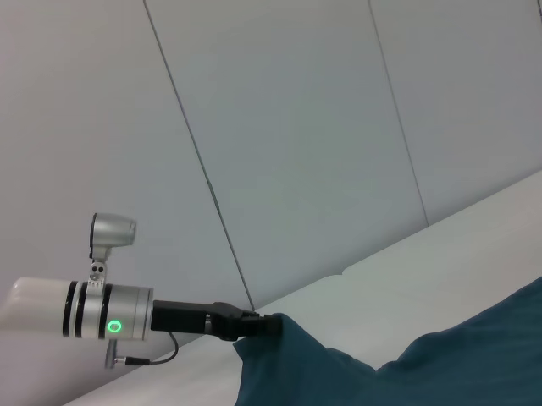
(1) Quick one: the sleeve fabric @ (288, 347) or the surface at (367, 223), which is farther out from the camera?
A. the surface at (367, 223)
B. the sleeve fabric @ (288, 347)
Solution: A
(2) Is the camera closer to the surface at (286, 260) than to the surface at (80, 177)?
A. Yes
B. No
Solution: B
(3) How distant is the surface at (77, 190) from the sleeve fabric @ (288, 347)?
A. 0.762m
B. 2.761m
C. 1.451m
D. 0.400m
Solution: D
